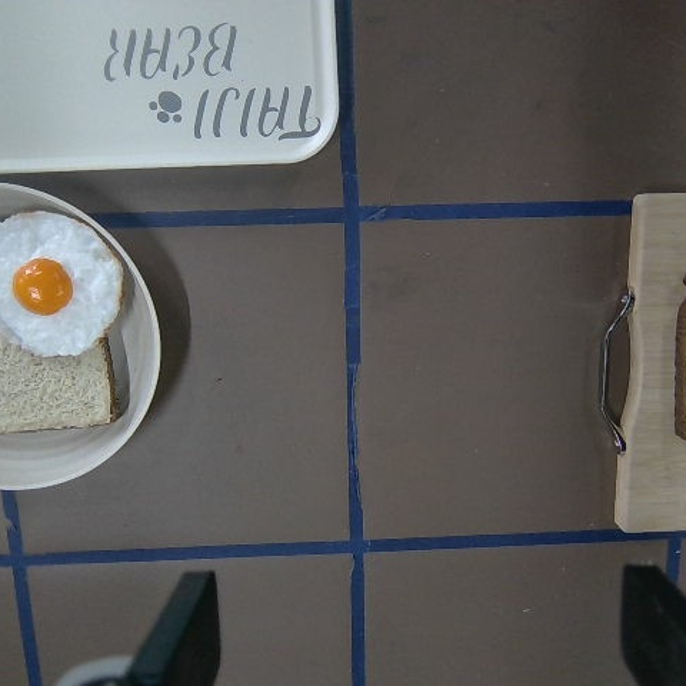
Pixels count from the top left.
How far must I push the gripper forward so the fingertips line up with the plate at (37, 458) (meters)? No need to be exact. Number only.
0.29

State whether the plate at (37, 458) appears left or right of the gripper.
left

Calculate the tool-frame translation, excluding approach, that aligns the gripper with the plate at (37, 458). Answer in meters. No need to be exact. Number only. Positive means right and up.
[-0.24, -0.05]

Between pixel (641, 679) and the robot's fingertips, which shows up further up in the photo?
the robot's fingertips

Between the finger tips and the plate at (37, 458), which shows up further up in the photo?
the plate at (37, 458)

